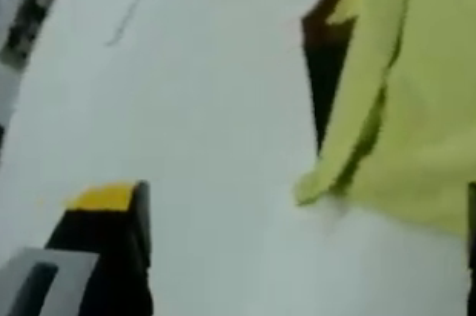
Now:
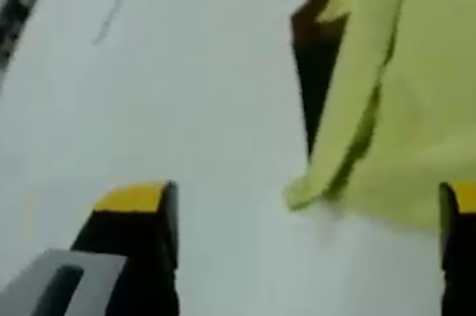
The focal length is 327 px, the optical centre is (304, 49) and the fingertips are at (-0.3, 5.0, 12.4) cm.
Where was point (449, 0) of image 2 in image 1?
[453, 3]
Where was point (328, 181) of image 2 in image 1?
[335, 177]
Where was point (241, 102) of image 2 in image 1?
[254, 102]
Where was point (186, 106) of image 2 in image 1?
[199, 107]
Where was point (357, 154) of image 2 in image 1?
[362, 152]
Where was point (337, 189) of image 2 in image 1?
[343, 185]
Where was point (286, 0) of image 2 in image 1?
[296, 2]
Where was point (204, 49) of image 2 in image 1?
[218, 51]
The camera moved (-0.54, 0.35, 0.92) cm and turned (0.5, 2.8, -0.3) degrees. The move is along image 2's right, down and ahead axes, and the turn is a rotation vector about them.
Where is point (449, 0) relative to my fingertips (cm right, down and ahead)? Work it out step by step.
In image 1: (453, 3)
Lens distortion: too large to triangulate
Estimated depth ≈ 21.9 cm
Right of the camera ≈ 10.5 cm
Down from the camera ≈ -3.5 cm
From the fingertips = (right, down, depth) - fingertips = (10.5, -3.5, 21.9) - (-0.3, 5.0, 12.4) = (10.8, -8.5, 9.5) cm
Would closing now pinch that exact spot? no
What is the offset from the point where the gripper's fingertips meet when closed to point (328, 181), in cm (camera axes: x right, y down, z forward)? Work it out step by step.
In image 1: (335, 177)
Lens distortion: too large to triangulate
Estimated depth ≈ 19.6 cm
Right of the camera ≈ 1.5 cm
Down from the camera ≈ 8.5 cm
From the fingertips = (right, down, depth) - fingertips = (1.5, 8.5, 19.6) - (-0.3, 5.0, 12.4) = (1.8, 3.5, 7.2) cm
Would closing now pinch that exact spot? no
